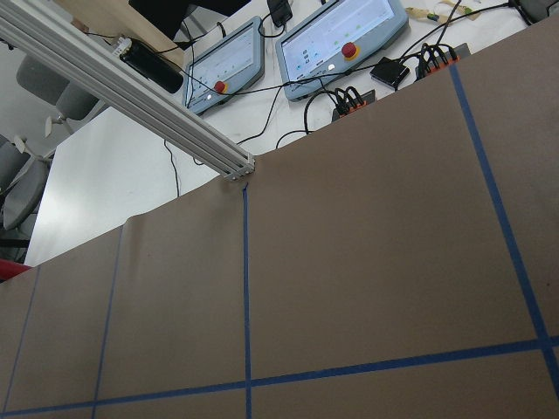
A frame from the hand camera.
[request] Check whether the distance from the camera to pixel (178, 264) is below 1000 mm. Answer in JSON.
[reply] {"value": true}
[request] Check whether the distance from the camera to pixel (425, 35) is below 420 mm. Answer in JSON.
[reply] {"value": false}
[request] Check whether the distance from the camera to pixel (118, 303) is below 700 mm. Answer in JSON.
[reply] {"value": false}
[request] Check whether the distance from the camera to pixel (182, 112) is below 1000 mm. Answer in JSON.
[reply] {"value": true}
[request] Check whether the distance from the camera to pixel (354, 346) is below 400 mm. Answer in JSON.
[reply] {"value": false}
